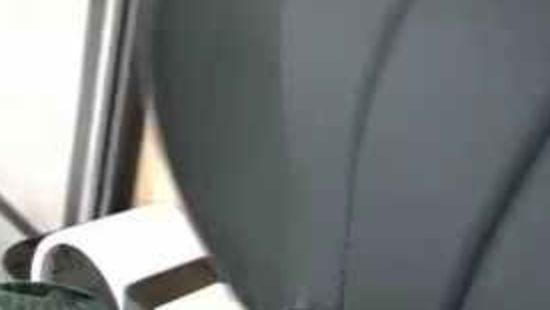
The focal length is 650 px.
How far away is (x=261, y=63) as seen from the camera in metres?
0.103

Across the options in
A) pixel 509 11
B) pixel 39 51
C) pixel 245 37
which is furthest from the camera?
pixel 39 51

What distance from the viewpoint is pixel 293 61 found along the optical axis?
96mm

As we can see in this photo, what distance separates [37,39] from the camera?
6.584 ft

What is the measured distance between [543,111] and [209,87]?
6.2 cm

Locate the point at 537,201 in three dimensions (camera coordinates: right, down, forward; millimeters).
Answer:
(28, 5, 66)

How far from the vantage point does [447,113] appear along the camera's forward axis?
2.96 inches

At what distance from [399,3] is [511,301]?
3.9 cm

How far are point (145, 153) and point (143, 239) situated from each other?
0.067 m

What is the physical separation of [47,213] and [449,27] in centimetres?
222.3

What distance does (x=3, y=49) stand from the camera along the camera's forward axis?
7.013ft

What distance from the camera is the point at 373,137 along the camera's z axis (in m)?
0.082

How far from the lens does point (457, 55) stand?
7.6 cm

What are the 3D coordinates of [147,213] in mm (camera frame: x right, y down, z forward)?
(-78, 36, 400)

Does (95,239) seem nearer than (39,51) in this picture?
Yes

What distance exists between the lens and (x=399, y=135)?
7.9 cm

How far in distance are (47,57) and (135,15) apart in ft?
5.637

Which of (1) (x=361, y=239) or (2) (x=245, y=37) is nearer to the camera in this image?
(1) (x=361, y=239)

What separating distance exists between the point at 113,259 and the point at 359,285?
290 millimetres

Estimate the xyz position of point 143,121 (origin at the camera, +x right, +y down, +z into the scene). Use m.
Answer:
(-0.081, -0.020, 0.413)

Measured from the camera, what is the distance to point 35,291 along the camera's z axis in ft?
1.131

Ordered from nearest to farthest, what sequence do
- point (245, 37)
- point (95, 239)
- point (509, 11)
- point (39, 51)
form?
point (509, 11) → point (245, 37) → point (95, 239) → point (39, 51)
